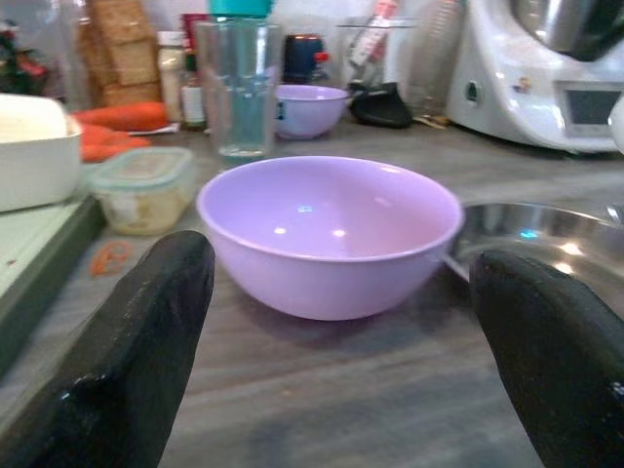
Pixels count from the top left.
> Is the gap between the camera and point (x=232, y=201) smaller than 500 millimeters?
yes
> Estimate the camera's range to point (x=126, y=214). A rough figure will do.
~283 millimeters
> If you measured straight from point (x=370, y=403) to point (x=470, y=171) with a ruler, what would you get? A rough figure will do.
~373 millimeters
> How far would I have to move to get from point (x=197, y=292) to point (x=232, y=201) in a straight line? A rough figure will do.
~155 millimeters
